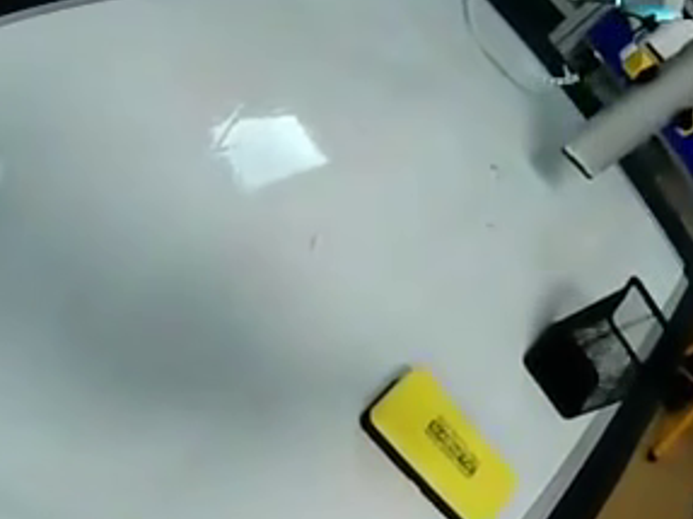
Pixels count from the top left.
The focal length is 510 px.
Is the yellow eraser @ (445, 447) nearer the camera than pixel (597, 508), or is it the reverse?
yellow eraser @ (445, 447)

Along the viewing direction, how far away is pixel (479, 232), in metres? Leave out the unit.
0.455

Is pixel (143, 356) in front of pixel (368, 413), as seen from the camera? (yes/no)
Yes

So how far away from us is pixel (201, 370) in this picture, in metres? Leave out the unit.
0.290

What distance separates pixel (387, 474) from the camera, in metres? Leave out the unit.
0.306

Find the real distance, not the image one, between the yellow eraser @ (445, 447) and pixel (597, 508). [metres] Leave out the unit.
0.190

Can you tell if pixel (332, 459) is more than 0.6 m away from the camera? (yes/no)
No

